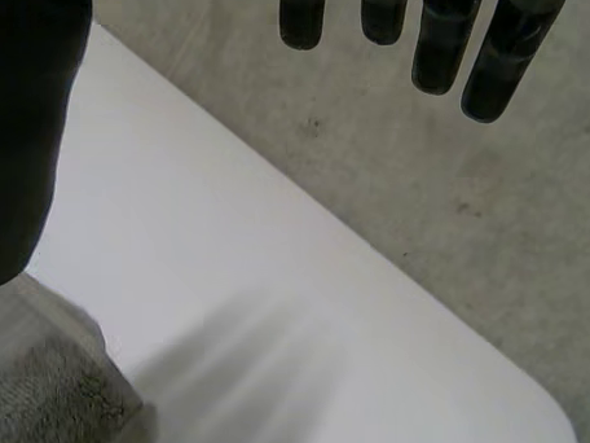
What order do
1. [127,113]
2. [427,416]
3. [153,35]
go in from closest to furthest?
1. [427,416]
2. [127,113]
3. [153,35]

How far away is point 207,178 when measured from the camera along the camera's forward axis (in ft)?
1.753

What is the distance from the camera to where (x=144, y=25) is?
27.24 inches

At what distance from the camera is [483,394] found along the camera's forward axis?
0.503m

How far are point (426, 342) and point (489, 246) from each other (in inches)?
5.78

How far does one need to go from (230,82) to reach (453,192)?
31.2 centimetres

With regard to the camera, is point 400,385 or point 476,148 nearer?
point 400,385

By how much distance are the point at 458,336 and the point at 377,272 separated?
0.375 ft

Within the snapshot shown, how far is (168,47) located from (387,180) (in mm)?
344

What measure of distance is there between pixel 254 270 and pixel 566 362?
389 millimetres

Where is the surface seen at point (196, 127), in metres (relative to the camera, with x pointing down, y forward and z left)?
(-0.114, 0.618, 0.120)

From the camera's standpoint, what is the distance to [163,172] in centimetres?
49.4

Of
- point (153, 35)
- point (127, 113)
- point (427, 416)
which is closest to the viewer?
point (427, 416)

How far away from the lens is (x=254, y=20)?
2.084ft

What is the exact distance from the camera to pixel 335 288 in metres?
0.507

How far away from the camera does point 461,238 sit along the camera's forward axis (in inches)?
23.62

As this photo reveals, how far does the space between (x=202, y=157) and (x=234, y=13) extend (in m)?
0.208

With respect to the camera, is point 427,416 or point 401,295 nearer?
point 427,416

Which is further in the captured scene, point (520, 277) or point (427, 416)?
point (520, 277)

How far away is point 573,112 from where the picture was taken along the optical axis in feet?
1.749

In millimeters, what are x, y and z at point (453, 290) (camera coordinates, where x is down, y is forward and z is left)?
(83, 615, -190)

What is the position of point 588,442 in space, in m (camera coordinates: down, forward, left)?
(0.257, 0.594, -0.342)

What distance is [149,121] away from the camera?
561mm
